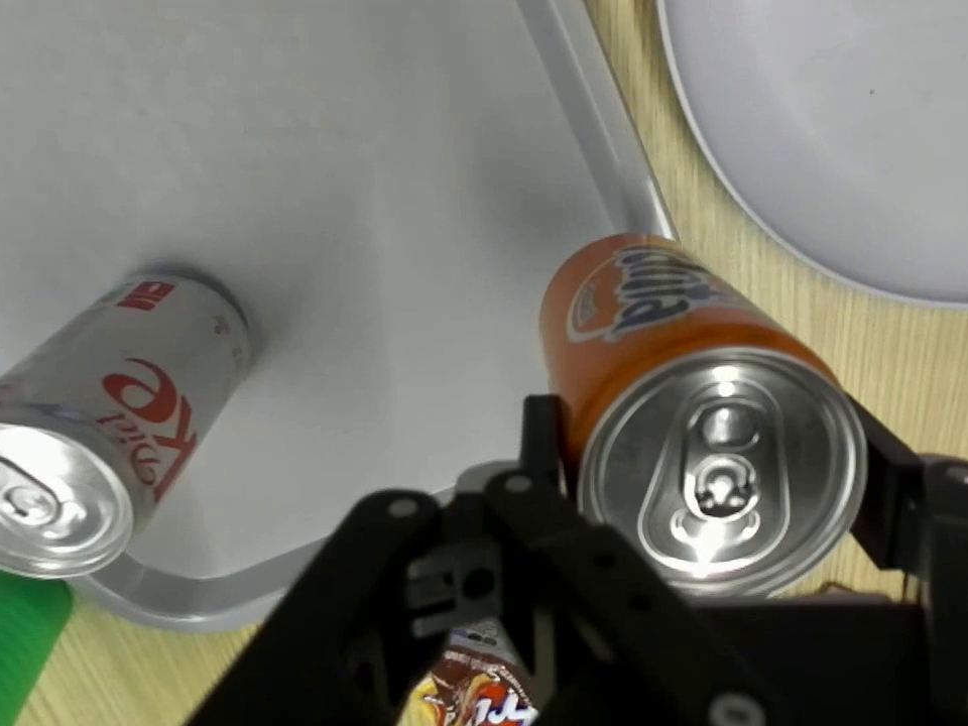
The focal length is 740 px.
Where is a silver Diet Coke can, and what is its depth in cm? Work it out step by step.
Pixel: (55, 460)
Opposite edges: (28, 357), (165, 494)
Apparent size = sqrt((165 - 28)**2 + (494 - 357)**2) = 194 px
Real size ~ 5.5 cm
Depth = focal length * real size / apparent size = 740 * 5.5 / 194 = 21.0 cm
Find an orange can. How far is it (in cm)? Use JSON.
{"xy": [714, 437], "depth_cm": 14.1}
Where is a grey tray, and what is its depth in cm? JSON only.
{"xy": [369, 154], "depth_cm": 26.4}
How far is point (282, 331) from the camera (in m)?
0.29
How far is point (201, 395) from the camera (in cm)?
24.4
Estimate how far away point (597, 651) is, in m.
0.08
